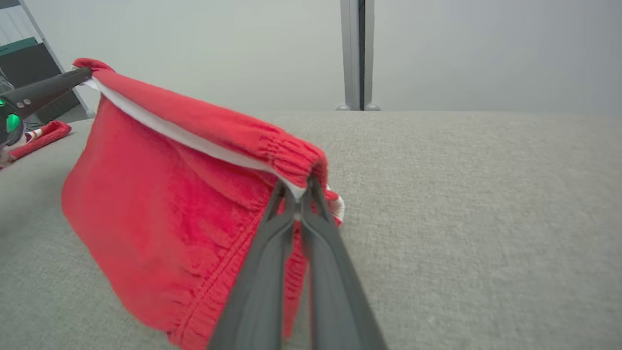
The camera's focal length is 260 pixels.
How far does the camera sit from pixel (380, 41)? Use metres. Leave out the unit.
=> 0.544
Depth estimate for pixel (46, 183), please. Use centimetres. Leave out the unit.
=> 28.7
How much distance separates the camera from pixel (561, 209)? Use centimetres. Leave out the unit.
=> 17.6
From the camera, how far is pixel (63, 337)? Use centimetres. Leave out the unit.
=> 14.4
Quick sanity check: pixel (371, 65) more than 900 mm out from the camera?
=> No
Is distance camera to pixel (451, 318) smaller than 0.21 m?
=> Yes
